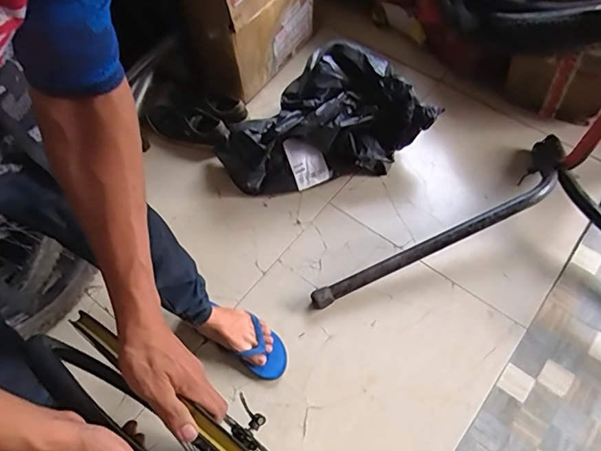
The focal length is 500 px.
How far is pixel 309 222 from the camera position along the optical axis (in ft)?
4.42

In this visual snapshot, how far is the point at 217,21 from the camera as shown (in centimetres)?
132.9

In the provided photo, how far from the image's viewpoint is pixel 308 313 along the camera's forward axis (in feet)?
3.99

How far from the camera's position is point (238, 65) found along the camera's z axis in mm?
1427

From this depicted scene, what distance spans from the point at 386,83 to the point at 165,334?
0.96 m

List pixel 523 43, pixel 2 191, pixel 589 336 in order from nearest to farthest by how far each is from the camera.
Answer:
pixel 2 191 → pixel 589 336 → pixel 523 43

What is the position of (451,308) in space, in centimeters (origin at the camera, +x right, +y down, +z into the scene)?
(37.4, 20.5, 122.3)

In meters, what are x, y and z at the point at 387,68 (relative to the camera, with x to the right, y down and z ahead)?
(0.218, -0.392, 1.246)

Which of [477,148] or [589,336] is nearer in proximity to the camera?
[589,336]

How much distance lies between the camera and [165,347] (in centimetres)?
49.1

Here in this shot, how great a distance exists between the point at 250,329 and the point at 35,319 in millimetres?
507

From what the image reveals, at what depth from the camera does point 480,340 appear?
118.1 cm

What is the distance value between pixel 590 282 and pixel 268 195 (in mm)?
853

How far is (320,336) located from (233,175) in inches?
20.09

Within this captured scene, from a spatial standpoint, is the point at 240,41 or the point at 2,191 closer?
the point at 2,191

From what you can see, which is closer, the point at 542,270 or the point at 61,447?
the point at 61,447

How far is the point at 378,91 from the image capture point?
127.2 cm

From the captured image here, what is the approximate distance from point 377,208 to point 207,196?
0.47 meters

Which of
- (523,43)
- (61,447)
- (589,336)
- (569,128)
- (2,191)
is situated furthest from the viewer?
(569,128)

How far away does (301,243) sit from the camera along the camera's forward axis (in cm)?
132.1

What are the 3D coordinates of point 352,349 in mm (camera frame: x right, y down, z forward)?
(124, 297, 1187)

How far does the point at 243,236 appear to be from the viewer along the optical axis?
1.32m

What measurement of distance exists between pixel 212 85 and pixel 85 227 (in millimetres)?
1094
